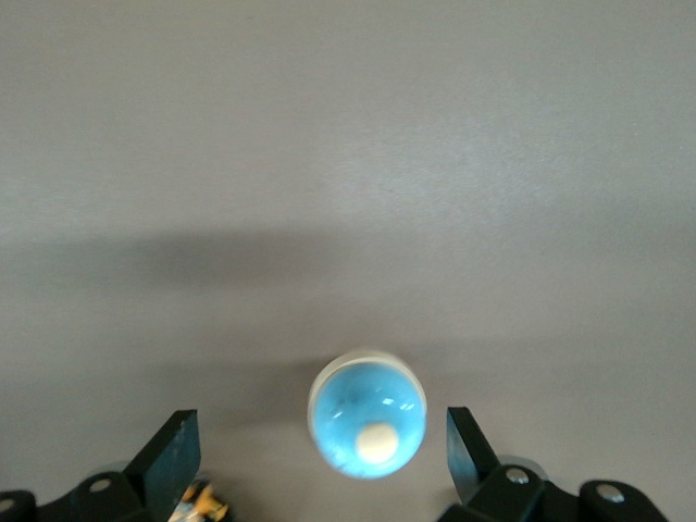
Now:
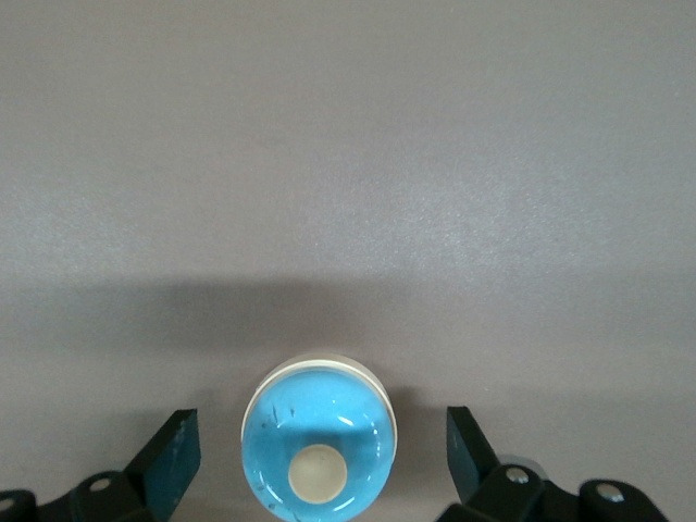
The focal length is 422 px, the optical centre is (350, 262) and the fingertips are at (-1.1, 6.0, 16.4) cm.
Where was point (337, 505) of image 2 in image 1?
[390, 461]
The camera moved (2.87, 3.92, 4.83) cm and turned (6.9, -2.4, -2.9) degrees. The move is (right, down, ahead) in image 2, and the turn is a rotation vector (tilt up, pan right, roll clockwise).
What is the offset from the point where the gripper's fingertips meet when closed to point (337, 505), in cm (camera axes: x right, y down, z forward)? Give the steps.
In image 1: (390, 461)
Lens distortion: small
Without the rotation = (390, 461) rotated by (-6.9, 2.4, 2.9) degrees = (399, 531)
Shift in x = 399 - 337 = 62 px
Pixels from centre = 399 - 350 = 49 px
Depth = (focal length * move right - pixels from centre * move ahead) / shift = (422 * 2.87 - 49 * 4.83) / 62 = (1211.14 - 236.67) / 62 = 974.47 / 62 = 15.7 cm
Right of the camera = (x - centre x) * depth / focal length = (337 - 350) * 15.7 / 422 = -0.5 cm
Down from the camera = (y - centre y) * depth / focal length = (505 - 262) * 15.7 / 422 = 9.0 cm
Offset = (right, down, depth) - fingertips = (-0.5, 9.0, 15.7) - (-1.1, 6.0, 16.4) = (0.6, 3.0, -0.7) cm
Would closing now pinch that exact spot? no
